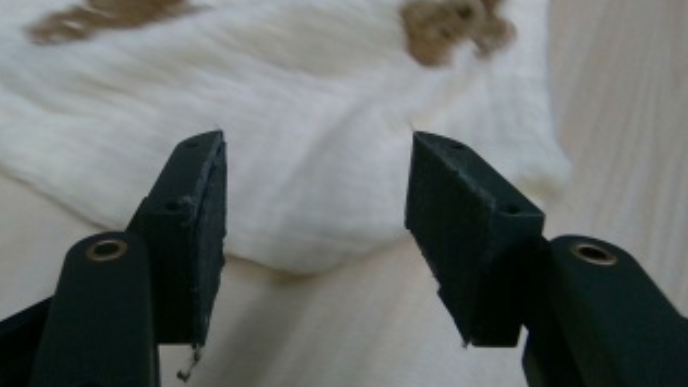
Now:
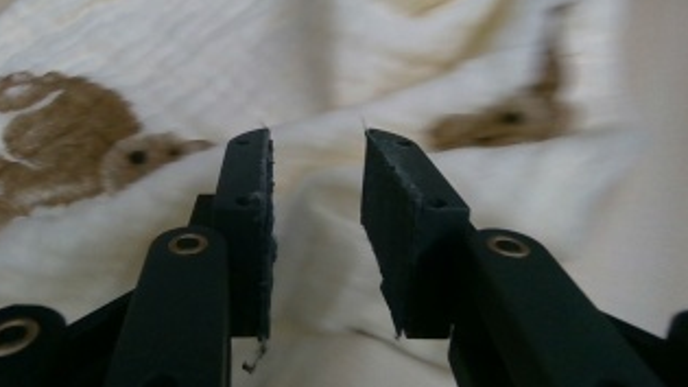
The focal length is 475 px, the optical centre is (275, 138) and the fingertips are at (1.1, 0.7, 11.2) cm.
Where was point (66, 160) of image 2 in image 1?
[129, 15]
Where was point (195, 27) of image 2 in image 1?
out of view
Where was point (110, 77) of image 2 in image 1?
out of view
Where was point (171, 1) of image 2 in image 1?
out of view
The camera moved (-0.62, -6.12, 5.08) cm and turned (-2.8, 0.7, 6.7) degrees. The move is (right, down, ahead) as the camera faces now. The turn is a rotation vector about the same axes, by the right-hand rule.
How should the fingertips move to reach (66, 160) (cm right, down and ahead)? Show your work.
Match in image 1: (129, 15)
Lens distortion: small
Corrected for the turn = (129, 15) rotated by (2.8, -0.7, -6.7) degrees = (106, 8)
Disparity in y = 8 - 160 = -152 px
Pixels from centre = 8 - 138 = -130 px
Depth = (focal length × move down - pixels from centre × move ahead) / disparity = (475 × (-6.12) - (-130) × 5.08) / (-152) = (-2907 - (-660.4)) / (-152) = -2246.6 / (-152) = 14.8 cm
Right of the camera = (x - centre x) × depth / focal length = (66 - 275) × 14.8 / 475 = -6.5 cm
Down from the camera = (y - centre y) × depth / focal length = (160 - 138) × 14.8 / 475 = 0.7 cm
From the fingertips = (right, down, depth) - fingertips = (-6.5, 0.7, 14.8) - (1.1, 0.7, 11.2) = (-7.6, 0.0, 3.6) cm
If I closed now, would that point be between the fingertips? no
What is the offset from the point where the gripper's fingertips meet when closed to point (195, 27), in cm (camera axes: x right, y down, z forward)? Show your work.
Match in image 1: out of view, so can't triangulate
Depth ≈ 17.5 cm
Right of the camera = (x - centre x) × depth / focal length = (195 - 275) × 17.5 / 475 = -2.9 cm
Down from the camera = (y - centre y) × depth / focal length = (27 - 138) × 17.5 / 475 = -4.1 cm
From the fingertips = (right, down, depth) - fingertips = (-2.9, -4.1, 17.5) - (1.1, 0.7, 11.2) = (-4.0, -4.8, 6.3) cm
If I closed now, would that point be between the fingertips? no
